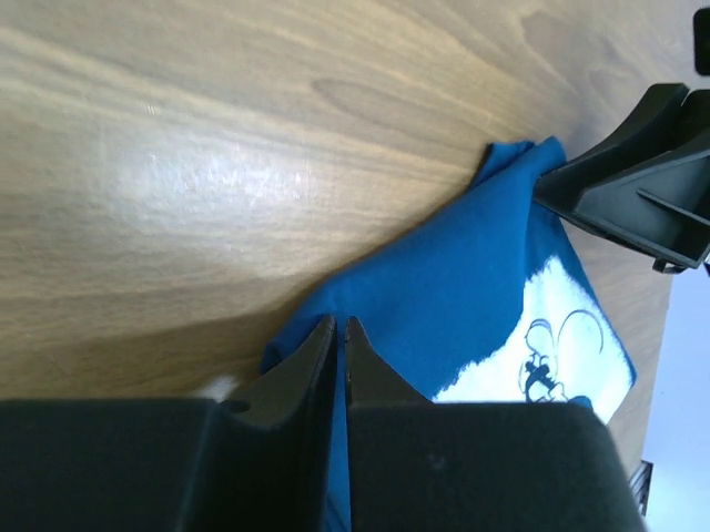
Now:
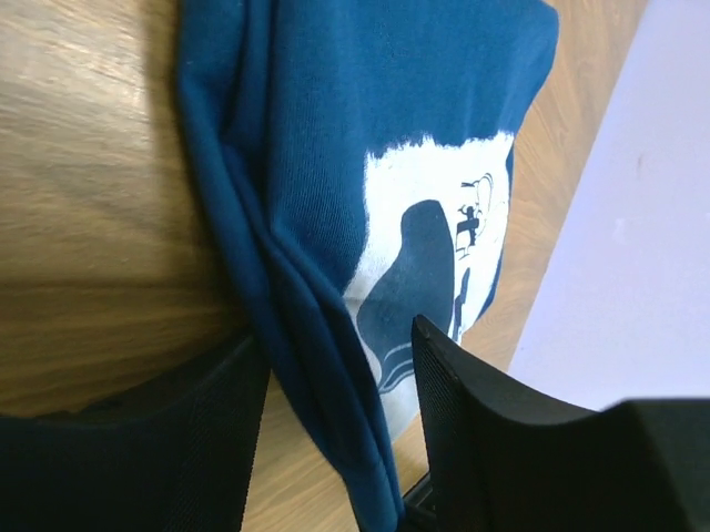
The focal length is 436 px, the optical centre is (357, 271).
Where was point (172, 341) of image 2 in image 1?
out of view
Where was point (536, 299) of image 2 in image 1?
[663, 339]
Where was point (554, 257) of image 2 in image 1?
[674, 290]
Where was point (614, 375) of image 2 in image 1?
out of view
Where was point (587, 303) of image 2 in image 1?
out of view
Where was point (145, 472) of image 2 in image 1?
on the gripper
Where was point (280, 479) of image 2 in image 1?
out of view
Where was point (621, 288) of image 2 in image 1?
out of view
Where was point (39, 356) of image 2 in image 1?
out of view
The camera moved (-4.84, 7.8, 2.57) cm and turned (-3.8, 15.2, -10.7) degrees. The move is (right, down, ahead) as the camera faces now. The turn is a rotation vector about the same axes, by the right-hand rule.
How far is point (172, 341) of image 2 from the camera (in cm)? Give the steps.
Same point in image 1: out of view, so can't triangulate
Estimated depth ≈ 12.8 cm
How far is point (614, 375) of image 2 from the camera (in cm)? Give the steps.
Same point in image 1: out of view, so can't triangulate
Estimated depth ≈ 69.5 cm
